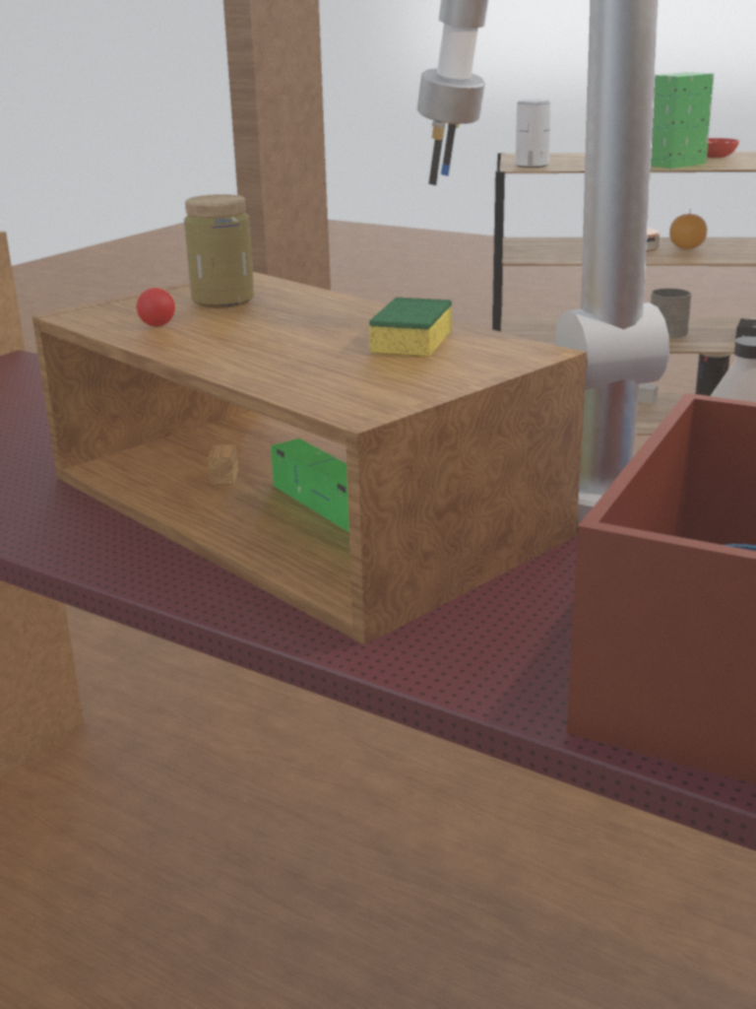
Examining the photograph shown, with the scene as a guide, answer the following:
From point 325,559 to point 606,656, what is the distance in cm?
35.1

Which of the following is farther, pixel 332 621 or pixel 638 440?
pixel 638 440

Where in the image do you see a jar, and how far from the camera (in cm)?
(219,250), 120.3 cm

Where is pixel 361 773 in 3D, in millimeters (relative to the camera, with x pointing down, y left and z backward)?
(459, 28, -1925)

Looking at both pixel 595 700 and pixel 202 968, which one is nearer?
pixel 595 700

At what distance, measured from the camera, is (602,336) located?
106.2 centimetres

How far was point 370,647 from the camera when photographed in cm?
94.9

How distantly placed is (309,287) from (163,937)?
93.9 cm

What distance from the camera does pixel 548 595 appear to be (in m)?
1.024

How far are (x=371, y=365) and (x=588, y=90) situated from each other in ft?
1.028

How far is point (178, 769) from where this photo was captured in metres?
1.949

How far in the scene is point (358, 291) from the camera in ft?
16.440

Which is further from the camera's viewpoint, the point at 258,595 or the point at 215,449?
the point at 215,449

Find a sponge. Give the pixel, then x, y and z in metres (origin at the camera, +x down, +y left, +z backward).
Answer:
(410,326), at (-0.164, -0.030, -1.045)

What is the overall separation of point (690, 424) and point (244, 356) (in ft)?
1.360

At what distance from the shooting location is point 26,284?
17.320 feet

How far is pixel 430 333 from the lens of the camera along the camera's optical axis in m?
1.046

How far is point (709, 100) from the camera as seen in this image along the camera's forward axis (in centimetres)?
214.8

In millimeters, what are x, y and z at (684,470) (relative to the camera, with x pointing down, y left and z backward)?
(-30, -274, -1010)
